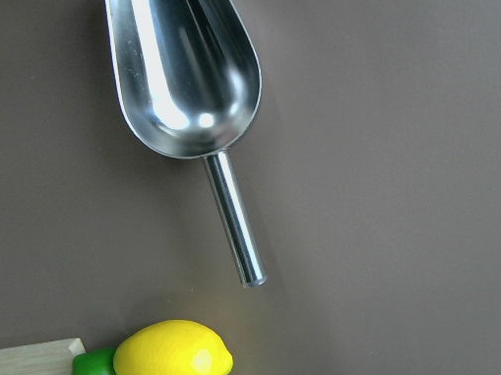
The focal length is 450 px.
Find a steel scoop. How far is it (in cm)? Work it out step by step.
Pixel: (186, 66)
Edges: (131, 129), (255, 112)
Apparent span = sqrt((255 - 131)^2 + (129 - 112)^2) = 125 px
True span ≈ 8.4 cm
Depth = focal length * true span / apparent span = 450 * 8.4 / 125 = 30.2 cm
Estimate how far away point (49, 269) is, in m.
0.384
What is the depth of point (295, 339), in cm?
38.9
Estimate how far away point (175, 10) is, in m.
0.312
